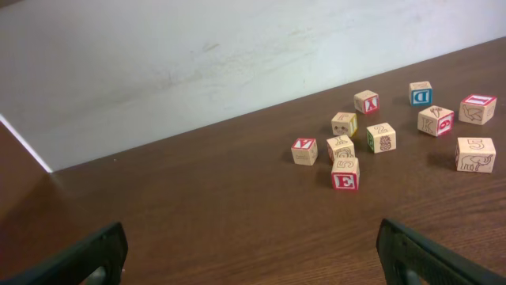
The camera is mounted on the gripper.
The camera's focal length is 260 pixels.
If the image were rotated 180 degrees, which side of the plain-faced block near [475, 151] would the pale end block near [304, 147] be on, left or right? right
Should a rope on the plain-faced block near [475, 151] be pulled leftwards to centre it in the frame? yes
